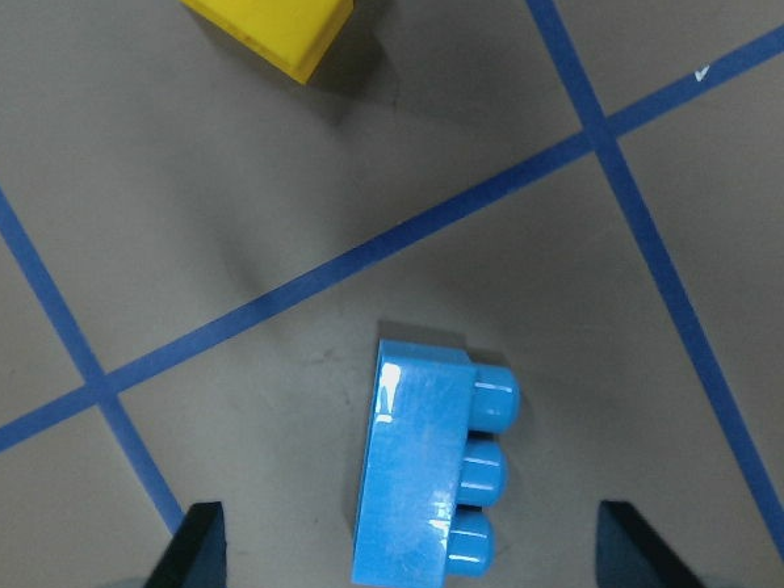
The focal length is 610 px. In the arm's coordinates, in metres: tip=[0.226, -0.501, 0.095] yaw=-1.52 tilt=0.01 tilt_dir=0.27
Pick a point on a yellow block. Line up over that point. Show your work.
Yellow block: pixel (289, 19)
Where the gripper would land: (401, 423)
Error right in the picture ≈ -0.037 m
Error up in the picture ≈ 0.149 m
Picture right, in the arm's axes = (cos(yaw), sin(yaw)) = (cos(-1.52), sin(-1.52)) = (0.051, -0.999)
Picture up, in the arm's axes = (-sin(yaw), cos(yaw)) = (0.999, 0.051)
Move = error right · picture right + error up · picture up = -0.037 · (0.051, -0.999) + 0.149 · (0.999, 0.051) = (0.147, 0.045) m
Goal = tip + move = (0.226, -0.501) + (0.147, 0.045) = (0.373, -0.456) m
Distance to move = √(0.147² + 0.045²) = 0.154 m
Lined up already (within 0.02 m)? 0.154 ≥ 0.02, so no
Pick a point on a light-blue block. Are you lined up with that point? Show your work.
Light-blue block: pixel (420, 533)
Where the gripper would land: (401, 423)
Error right in the picture ≈ 0.007 m
Error up in the picture ≈ -0.046 m
Picture right, in the arm's axes = (cos(yaw), sin(yaw)) = (cos(-1.52), sin(-1.52)) = (0.051, -0.999)
Picture up, in the arm's axes = (-sin(yaw), cos(yaw)) = (0.999, 0.051)
Move = error right · picture right + error up · picture up = 0.007 · (0.051, -0.999) + (-0.046) · (0.999, 0.051) = (-0.046, -0.009) m
Goal = tip + move = (0.226, -0.501) + (-0.046, -0.009) = (0.180, -0.510) m
Distance to move = √((-0.046)² + (-0.009)²) = 0.047 m
Lined up (within 0.02 m)? 0.047 ≥ 0.02, so no
